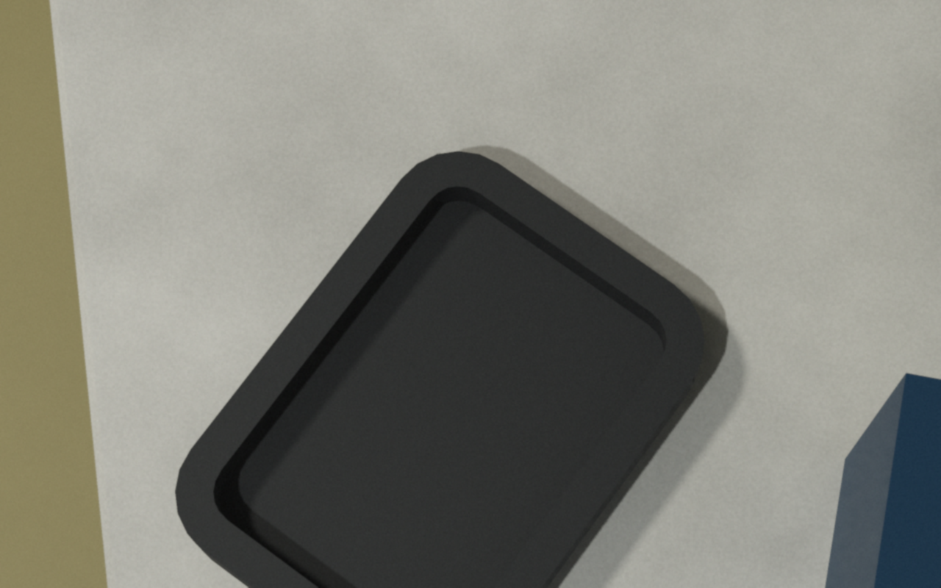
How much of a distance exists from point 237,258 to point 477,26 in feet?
0.234

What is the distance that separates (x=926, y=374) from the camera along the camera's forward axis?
0.462 meters

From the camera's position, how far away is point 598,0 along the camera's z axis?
1.593ft

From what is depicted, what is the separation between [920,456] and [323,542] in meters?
0.128

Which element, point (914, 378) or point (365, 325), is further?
point (365, 325)

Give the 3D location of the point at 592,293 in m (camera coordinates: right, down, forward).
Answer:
(0.025, 0.000, 0.465)

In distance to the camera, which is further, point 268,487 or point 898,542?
point 268,487

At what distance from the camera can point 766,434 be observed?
18.10 inches

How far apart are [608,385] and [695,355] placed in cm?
2.0

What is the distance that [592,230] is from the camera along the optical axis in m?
0.459

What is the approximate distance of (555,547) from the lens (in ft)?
1.449

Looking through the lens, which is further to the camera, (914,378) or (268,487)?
(268,487)

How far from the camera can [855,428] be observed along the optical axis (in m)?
0.460

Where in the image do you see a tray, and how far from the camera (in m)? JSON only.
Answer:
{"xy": [444, 398], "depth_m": 0.460}

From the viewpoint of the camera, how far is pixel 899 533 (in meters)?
0.379

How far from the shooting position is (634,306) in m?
0.458

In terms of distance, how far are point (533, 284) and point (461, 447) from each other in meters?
0.037

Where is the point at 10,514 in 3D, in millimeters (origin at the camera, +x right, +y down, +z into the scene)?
(-219, 105, 1082)
